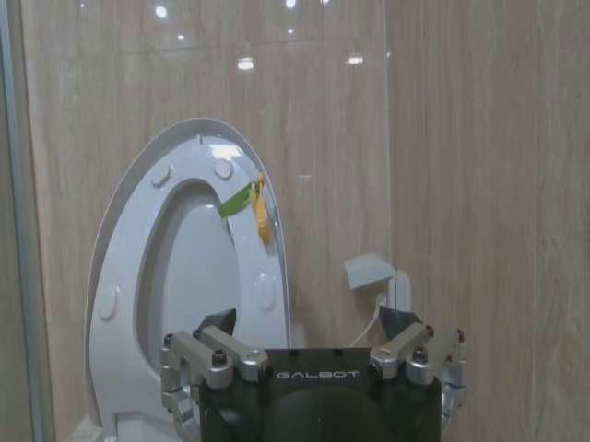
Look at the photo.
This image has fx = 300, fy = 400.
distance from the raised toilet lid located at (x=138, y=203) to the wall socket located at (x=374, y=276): 570 mm
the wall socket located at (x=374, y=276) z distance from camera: 773 mm
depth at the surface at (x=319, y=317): 884 mm
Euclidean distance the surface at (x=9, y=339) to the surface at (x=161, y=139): 677 mm
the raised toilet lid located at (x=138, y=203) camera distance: 605 mm
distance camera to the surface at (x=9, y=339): 834 mm
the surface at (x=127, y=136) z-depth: 889 mm
